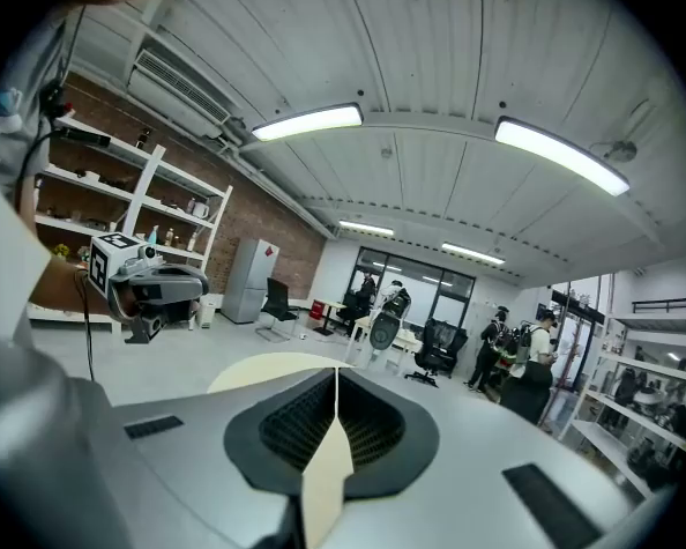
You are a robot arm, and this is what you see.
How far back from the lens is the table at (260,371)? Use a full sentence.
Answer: The depth of the table at (260,371) is 0.72 metres.
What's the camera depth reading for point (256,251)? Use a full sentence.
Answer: The depth of point (256,251) is 2.76 metres.
